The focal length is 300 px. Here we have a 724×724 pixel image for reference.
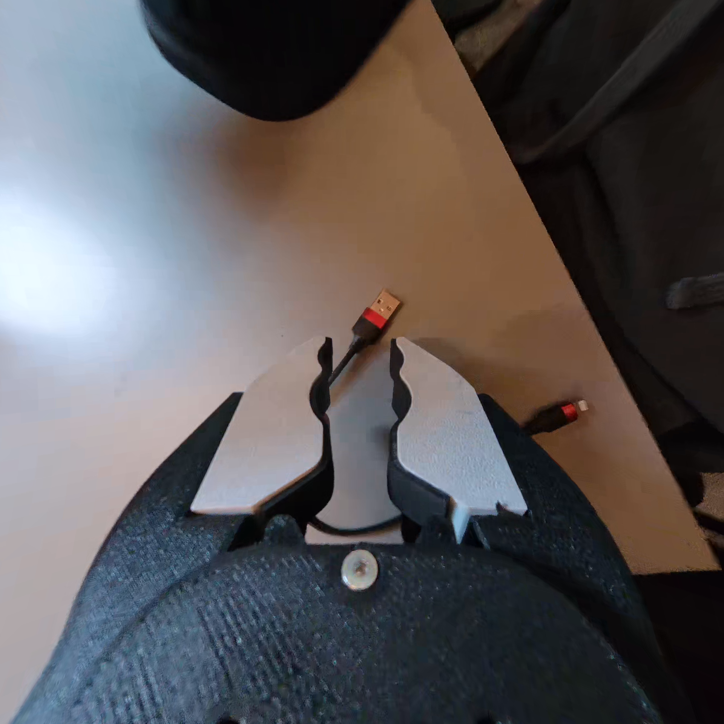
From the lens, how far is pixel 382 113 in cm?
17.6

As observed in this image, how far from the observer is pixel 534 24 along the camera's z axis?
0.186 meters

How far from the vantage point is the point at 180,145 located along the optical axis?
17.5 cm

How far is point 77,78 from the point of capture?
177mm

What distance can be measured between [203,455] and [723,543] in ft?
1.032

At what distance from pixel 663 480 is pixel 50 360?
34.1cm

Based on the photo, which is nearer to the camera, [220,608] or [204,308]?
[220,608]

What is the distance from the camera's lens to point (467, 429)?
8.2 centimetres

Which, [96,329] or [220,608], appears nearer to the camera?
[220,608]

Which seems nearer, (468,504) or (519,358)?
(468,504)

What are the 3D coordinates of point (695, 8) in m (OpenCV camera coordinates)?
(0.119, -0.126, 0.108)

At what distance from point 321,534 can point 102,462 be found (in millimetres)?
125

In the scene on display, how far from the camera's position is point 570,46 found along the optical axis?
153 millimetres

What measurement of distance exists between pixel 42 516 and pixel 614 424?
0.314 m

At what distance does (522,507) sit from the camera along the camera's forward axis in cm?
6.3

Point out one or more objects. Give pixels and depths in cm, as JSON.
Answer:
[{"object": "bench", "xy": [157, 313], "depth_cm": 17.0}]

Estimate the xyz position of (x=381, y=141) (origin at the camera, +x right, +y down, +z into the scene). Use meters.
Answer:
(0.011, -0.127, 0.176)

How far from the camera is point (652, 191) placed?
13.5cm
